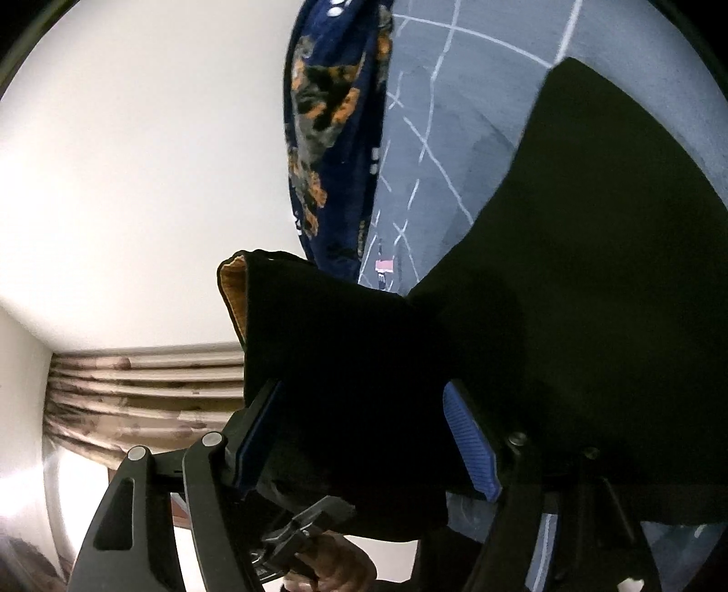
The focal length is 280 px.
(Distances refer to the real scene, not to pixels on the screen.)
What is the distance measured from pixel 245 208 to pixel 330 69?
0.48 meters

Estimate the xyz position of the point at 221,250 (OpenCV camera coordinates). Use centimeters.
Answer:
(-44.6, -18.8, 79.4)

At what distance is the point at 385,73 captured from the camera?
285 mm

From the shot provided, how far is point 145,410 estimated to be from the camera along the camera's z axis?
105.3 centimetres

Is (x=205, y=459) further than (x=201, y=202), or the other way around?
(x=201, y=202)

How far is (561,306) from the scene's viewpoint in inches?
3.89

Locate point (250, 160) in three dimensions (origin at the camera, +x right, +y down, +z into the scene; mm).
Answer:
(-261, -351, 552)

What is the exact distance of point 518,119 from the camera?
0.11m

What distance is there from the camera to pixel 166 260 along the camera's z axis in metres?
0.78

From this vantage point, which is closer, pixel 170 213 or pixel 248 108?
pixel 248 108

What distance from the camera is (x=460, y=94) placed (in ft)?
0.49

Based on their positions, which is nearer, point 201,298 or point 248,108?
point 248,108

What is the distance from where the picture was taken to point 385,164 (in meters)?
0.37

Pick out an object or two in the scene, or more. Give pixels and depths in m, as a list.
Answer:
- striped curtain [146, 392]: 1.091 m
- pants [569, 273]: 0.093 m

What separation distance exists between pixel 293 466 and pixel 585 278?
157 millimetres

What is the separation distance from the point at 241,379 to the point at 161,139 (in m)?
1.07

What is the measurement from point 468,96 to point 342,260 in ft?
1.61

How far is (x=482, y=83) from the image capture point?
12.3 cm
